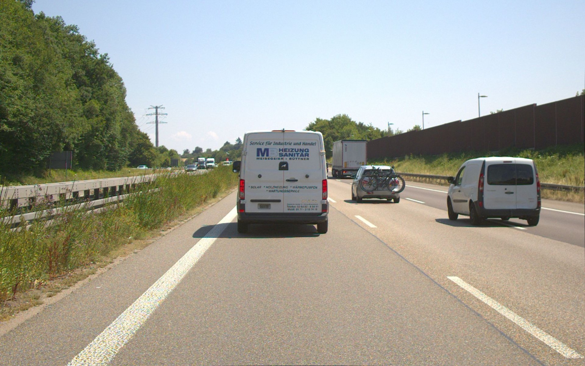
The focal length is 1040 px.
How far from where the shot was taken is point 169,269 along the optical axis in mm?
15340

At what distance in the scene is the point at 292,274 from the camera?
14912mm

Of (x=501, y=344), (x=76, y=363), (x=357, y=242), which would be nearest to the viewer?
(x=76, y=363)

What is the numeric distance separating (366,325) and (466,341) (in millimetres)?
1286

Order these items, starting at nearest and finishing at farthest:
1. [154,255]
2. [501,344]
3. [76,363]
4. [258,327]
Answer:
1. [76,363]
2. [501,344]
3. [258,327]
4. [154,255]

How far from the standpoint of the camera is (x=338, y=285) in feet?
43.9

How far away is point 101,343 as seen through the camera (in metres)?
8.95

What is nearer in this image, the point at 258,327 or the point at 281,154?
the point at 258,327

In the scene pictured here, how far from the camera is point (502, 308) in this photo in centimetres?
1142

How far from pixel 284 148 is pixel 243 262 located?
5287 millimetres

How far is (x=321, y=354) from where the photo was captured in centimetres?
855

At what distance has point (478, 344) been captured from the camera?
908cm

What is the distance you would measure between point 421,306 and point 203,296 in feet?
8.46

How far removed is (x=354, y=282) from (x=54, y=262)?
4128 millimetres

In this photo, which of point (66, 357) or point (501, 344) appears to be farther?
point (501, 344)

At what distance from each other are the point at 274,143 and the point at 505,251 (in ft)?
17.4

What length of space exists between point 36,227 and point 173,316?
14.4 ft

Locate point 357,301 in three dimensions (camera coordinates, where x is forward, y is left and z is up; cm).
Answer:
(1189, -76, -138)

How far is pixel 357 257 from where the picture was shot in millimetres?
17415

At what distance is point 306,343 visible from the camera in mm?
9004

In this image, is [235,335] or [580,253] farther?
[580,253]

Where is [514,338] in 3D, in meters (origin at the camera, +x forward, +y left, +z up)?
(9.52, -2.05, -1.44)

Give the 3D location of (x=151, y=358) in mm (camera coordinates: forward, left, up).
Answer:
(8310, 1105, -1416)
